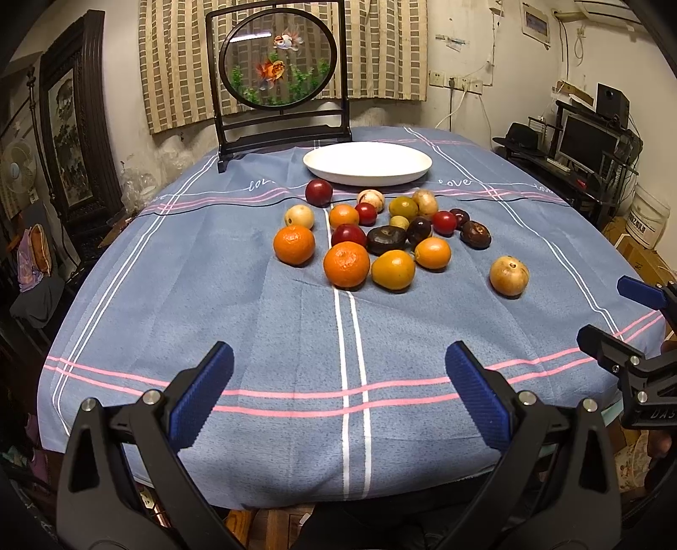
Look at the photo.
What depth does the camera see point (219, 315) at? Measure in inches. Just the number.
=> 9.2
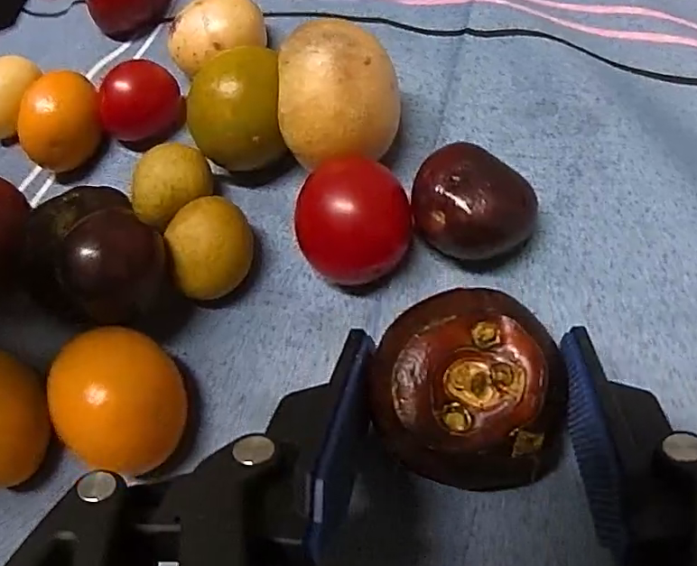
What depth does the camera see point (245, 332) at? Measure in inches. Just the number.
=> 5.8
